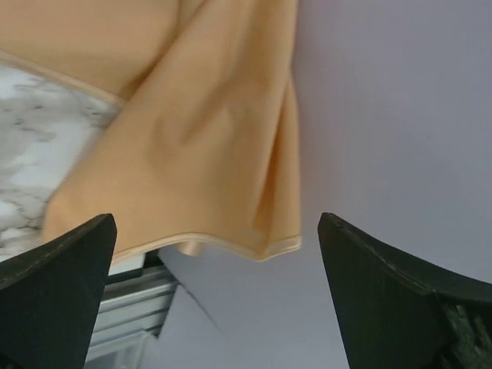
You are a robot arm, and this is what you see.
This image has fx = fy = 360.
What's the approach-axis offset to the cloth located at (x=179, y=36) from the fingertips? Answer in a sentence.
Measured along the approach axis, the fingertips are short of the cloth located at (x=179, y=36) by 5in.
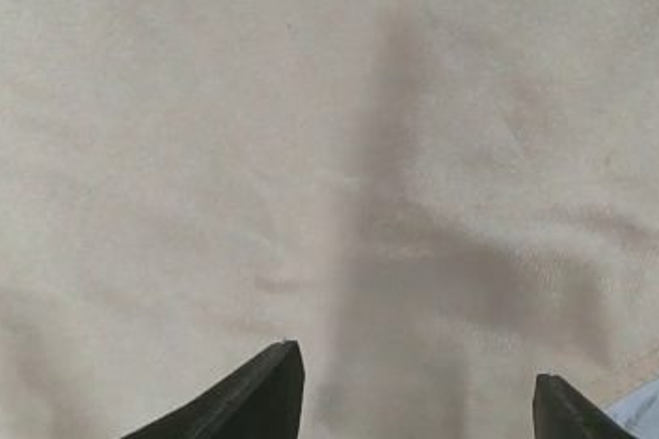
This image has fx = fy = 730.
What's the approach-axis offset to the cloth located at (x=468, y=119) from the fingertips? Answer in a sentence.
Measured along the approach axis, the fingertips are short of the cloth located at (x=468, y=119) by 3in.
